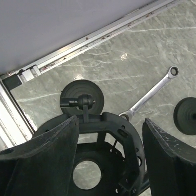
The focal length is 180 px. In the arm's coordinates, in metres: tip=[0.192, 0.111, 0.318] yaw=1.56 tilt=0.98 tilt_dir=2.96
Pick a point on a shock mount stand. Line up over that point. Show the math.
Shock mount stand: pixel (128, 143)
Where the gripper would land: (107, 118)
Error right in the picture ≈ 0.018 m
Error up in the picture ≈ -0.022 m
Picture right, in the arm's axes = (cos(yaw), sin(yaw)) = (cos(1.56), sin(1.56)) = (0.011, 1.000)
Picture up, in the arm's axes = (-sin(yaw), cos(yaw)) = (-1.000, 0.011)
Move = error right × picture right + error up × picture up = 0.018 × (0.011, 1.000) + (-0.022) × (-1.000, 0.011) = (0.022, 0.018) m
Target = tip + move = (0.192, 0.111) + (0.022, 0.018) = (0.214, 0.129) m
Distance to move = √(0.022² + 0.018²) = 0.028 m
Lined up to begin with (within 0.02 m)? 0.028 ≥ 0.02, so no
